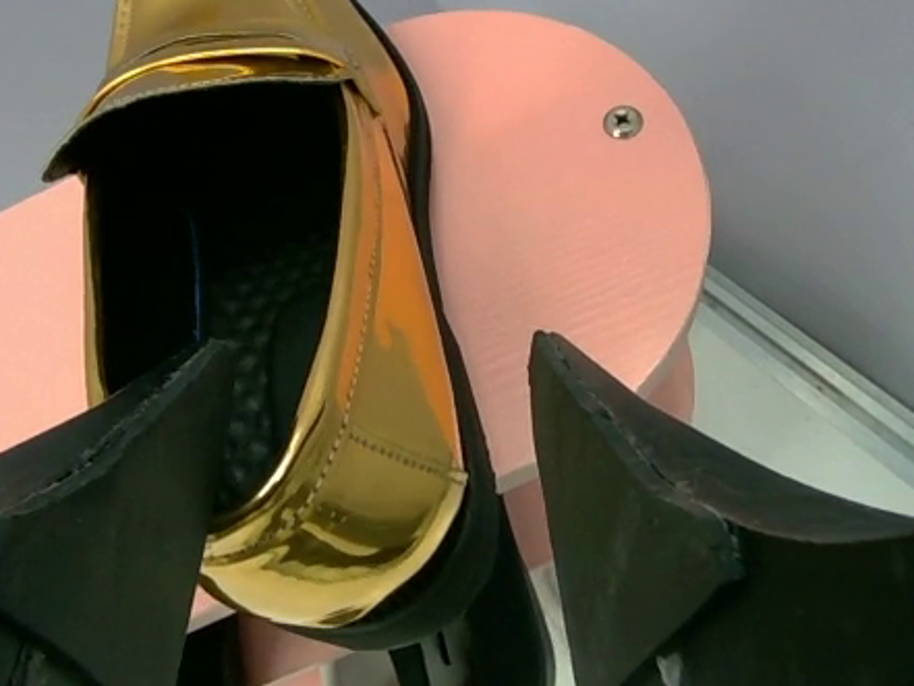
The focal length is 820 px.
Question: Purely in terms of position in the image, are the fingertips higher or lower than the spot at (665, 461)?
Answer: Higher

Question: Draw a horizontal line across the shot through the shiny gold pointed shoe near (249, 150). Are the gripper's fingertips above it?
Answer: No

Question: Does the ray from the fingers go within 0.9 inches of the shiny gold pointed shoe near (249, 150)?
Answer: No

